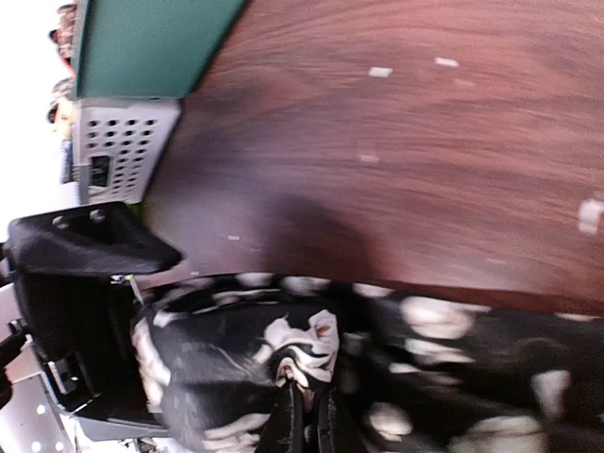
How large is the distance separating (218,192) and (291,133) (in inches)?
2.84

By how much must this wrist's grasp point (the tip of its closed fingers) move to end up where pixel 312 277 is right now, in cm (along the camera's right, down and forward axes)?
(0.0, -3.6, 1.9)

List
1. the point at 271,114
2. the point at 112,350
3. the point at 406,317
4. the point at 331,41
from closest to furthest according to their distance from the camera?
1. the point at 406,317
2. the point at 331,41
3. the point at 271,114
4. the point at 112,350

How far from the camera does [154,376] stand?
92 millimetres

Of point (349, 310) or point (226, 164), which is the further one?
point (226, 164)

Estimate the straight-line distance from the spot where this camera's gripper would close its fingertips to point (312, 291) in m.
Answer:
0.04

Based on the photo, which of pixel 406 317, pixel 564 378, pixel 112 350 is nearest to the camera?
pixel 564 378

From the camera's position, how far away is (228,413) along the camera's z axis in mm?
80

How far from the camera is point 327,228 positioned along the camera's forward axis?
10.6cm

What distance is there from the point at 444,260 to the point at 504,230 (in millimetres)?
17

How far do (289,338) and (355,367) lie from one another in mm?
24

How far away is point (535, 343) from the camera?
5.2 cm

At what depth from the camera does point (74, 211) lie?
0.12 meters

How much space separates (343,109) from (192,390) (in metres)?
0.10

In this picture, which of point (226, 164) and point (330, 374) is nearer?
point (330, 374)

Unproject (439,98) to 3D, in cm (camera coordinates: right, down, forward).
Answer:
(3.3, -3.1, 7.1)

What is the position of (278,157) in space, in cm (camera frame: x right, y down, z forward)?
(-1.1, -2.7, 12.6)

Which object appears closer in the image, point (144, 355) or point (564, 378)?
point (564, 378)

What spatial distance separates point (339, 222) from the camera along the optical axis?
0.334 feet

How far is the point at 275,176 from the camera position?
129 millimetres

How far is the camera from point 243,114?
0.15m

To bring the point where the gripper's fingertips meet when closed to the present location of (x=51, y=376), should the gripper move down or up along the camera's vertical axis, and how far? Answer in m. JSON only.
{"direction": "down", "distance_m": 0.028}

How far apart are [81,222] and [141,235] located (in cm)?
3.6

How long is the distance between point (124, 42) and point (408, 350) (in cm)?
18.6

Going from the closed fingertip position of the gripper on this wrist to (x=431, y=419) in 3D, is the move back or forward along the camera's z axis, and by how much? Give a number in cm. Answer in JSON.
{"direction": "back", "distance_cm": 2.3}

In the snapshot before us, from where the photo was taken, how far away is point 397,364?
0.08 m

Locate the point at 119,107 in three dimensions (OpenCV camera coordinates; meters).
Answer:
(-0.133, -0.084, 0.191)
